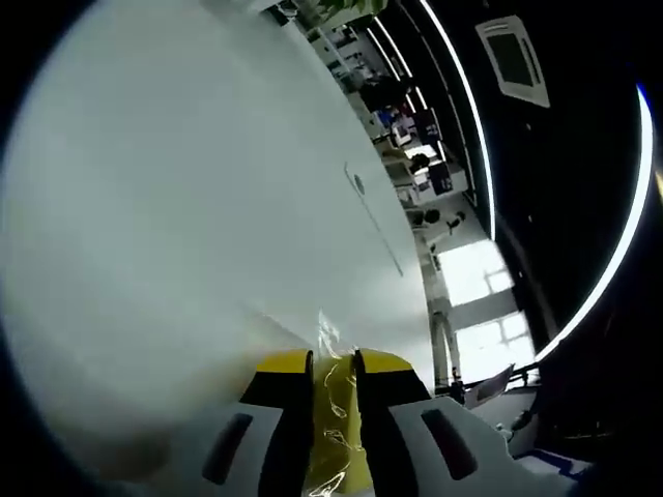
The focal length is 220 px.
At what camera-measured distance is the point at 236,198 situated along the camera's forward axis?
123 millimetres

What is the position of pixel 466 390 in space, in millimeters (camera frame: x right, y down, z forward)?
(526, 571, 622)

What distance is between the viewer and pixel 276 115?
194 mm

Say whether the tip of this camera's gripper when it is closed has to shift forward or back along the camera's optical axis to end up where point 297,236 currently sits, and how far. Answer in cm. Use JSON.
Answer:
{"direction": "forward", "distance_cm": 4.8}

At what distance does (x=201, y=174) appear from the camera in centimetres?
10.1

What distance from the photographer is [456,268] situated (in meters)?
4.914

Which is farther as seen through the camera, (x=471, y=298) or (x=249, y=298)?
(x=471, y=298)

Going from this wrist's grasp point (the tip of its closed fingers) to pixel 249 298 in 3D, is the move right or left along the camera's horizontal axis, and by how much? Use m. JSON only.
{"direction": "left", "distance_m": 0.044}

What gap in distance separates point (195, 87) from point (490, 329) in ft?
17.572

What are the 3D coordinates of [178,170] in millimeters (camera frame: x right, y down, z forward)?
(-81, -40, 87)

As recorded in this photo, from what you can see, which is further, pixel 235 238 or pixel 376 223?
pixel 376 223

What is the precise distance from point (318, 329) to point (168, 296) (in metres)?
0.113

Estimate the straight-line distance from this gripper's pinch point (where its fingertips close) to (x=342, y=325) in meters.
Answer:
0.070

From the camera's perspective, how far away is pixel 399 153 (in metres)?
2.379

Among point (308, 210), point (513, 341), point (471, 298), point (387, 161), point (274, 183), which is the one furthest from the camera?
point (471, 298)

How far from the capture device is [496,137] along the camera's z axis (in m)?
2.843

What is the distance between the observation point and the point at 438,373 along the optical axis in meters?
1.663

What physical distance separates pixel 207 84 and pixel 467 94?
174.78 inches

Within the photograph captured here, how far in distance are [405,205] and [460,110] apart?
3.305 metres

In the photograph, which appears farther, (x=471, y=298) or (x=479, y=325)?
(x=471, y=298)

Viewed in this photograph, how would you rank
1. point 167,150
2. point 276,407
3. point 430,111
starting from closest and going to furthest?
point 276,407 < point 167,150 < point 430,111

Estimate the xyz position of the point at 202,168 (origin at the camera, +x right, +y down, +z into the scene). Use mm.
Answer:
(-75, -45, 102)

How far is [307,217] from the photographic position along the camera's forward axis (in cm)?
19.3

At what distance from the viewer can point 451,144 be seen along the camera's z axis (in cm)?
534.2

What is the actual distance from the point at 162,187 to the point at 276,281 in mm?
88

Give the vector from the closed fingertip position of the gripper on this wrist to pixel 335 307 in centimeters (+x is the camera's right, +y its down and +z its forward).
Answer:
(0.2, 0.2, 6.6)
